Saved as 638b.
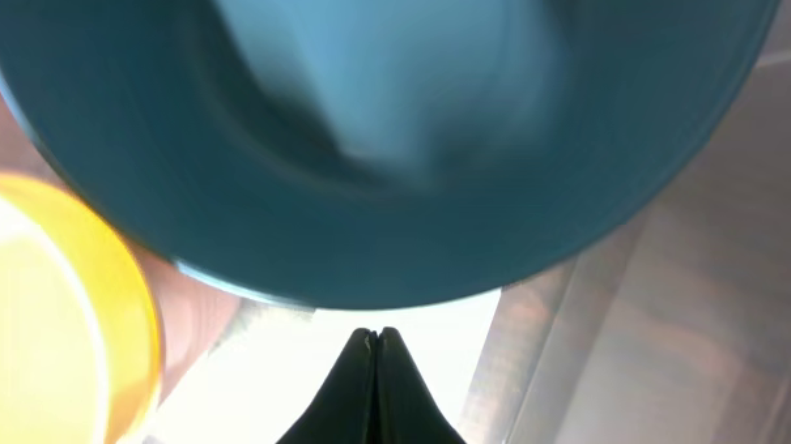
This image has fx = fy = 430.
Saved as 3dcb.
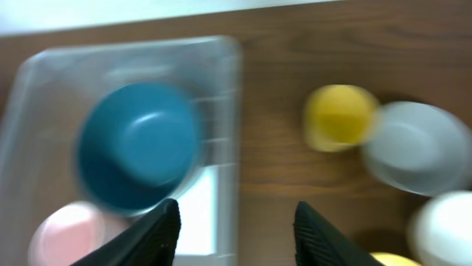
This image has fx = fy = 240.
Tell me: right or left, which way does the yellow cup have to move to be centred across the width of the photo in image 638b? Right.
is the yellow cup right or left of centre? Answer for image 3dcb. Right.
